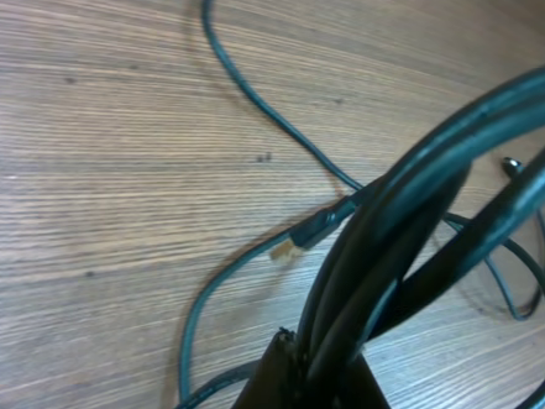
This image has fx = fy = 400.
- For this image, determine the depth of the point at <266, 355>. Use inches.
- 3.1in
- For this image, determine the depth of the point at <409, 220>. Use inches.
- 2.8in
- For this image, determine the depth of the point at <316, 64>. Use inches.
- 12.2in
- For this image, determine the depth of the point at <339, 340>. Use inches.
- 3.0in
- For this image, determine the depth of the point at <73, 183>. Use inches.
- 8.5in
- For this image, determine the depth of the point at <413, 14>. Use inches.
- 15.1in
